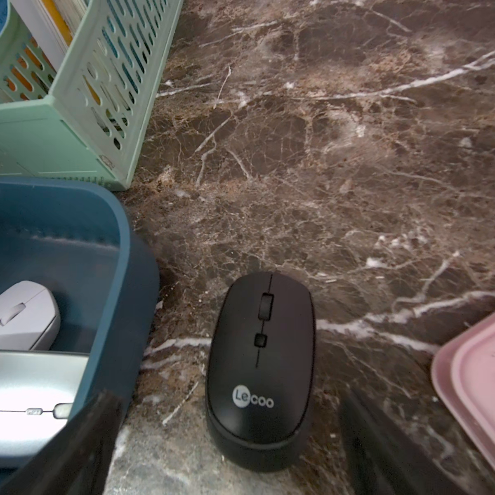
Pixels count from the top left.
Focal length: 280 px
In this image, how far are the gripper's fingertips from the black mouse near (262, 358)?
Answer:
The black mouse near (262, 358) is 0.053 m away.
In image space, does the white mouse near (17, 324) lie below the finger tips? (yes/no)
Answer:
No.
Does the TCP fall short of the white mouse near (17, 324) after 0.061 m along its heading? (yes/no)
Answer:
Yes.
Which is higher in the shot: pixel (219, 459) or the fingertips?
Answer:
The fingertips are higher in the shot.
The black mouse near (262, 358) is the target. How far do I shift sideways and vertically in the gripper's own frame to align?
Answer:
It's 0.019 m right and 0.024 m down.
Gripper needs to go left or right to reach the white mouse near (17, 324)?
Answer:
My answer: left.
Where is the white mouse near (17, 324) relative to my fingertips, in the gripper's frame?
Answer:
Shift 0.144 m left, 0.040 m down and 0.085 m forward.
